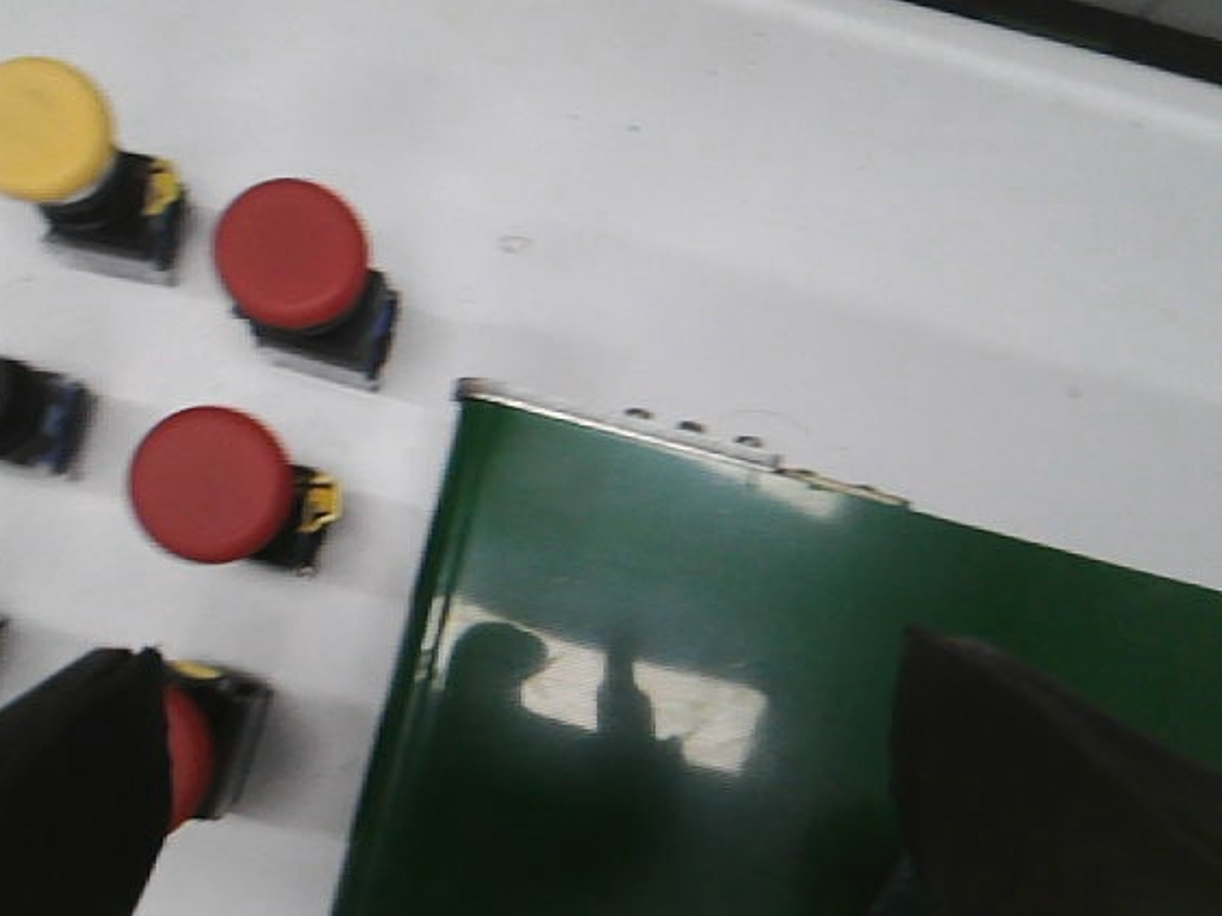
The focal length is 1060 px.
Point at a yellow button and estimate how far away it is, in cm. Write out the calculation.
Pixel: (33, 120)
Edge pixels: (36, 57), (36, 200)
Apparent span = 200 - 57 = 143 px
Actual span: about 3.6 cm
Distance from the camera = focal length * actual span / apparent span = 1060 * 3.6 / 143 = 26.7 cm
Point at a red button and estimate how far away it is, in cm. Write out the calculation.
Pixel: (289, 239)
Edge pixels: (215, 253), (367, 253)
Apparent span = 367 - 215 = 152 px
Actual span: about 3.6 cm
Distance from the camera = focal length * actual span / apparent span = 1060 * 3.6 / 152 = 25.1 cm
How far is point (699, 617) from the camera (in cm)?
25.3
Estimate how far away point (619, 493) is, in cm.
25.7
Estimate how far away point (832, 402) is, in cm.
33.4
